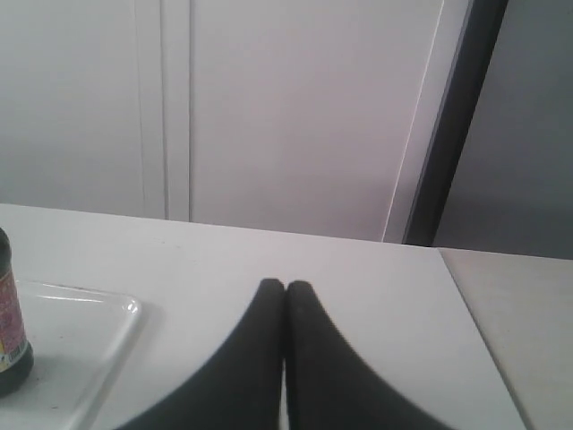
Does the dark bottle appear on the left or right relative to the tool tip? left
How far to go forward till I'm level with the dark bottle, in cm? 24.5
